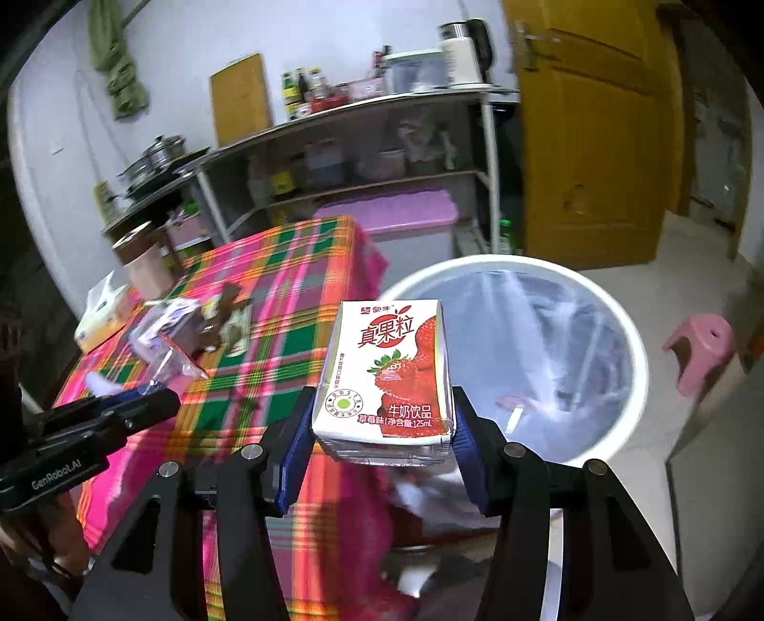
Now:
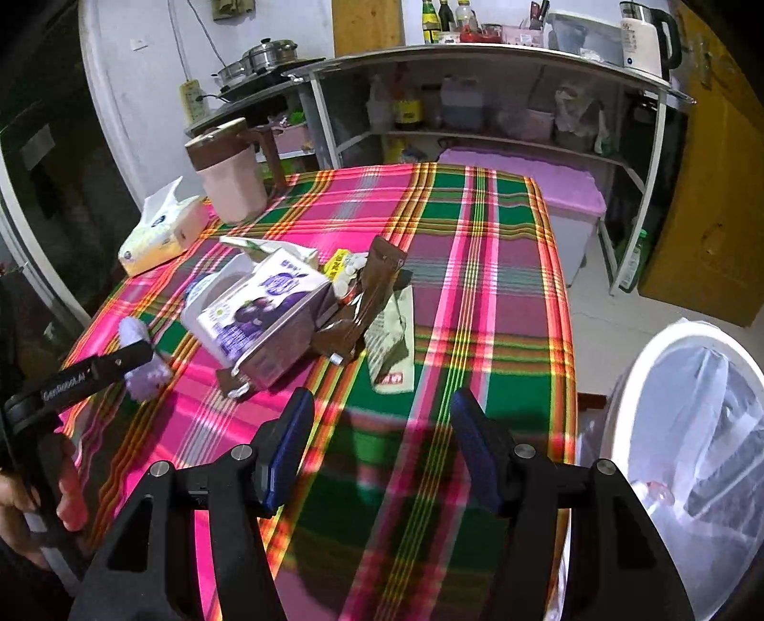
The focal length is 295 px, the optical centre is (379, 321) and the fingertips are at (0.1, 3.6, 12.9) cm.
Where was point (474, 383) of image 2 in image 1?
[276, 339]
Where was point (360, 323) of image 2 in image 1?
[217, 326]
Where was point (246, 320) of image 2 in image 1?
[162, 332]
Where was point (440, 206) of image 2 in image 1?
[278, 255]
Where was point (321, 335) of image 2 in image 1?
[199, 336]
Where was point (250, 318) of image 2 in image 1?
[164, 331]
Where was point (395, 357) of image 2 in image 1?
[237, 338]
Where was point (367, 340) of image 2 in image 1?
[222, 334]
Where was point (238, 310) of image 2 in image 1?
[158, 330]
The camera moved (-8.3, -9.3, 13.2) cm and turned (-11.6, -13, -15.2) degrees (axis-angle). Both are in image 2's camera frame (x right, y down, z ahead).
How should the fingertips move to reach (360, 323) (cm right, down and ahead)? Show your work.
Same point in image 1: (217, 326)
Lens distortion: too large to triangulate
Depth by eye ≈ 17.3 cm
Right of the camera = (x - centre x) · depth / focal length = (360 - 379) · 17.3 / 295 = -1.1 cm
Down from the camera = (y - centre y) · depth / focal length = (323 - 321) · 17.3 / 295 = 0.1 cm
From the fingertips = (right, down, depth) - fingertips = (-1.1, 0.1, 17.3) - (0.1, 3.6, 12.9) = (-1.2, -3.5, 4.4) cm
If I closed now, would that point be between the fingertips? no
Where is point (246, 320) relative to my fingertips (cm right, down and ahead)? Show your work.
Same point in image 1: (162, 332)
Lens distortion: too large to triangulate
Depth by eye ≈ 14.8 cm
Right of the camera ≈ -7.2 cm
Down from the camera ≈ 0.0 cm
From the fingertips = (right, down, depth) - fingertips = (-7.2, 0.0, 14.8) - (0.1, 3.6, 12.9) = (-7.3, -3.6, 1.9) cm
If I closed now, would that point be between the fingertips? no
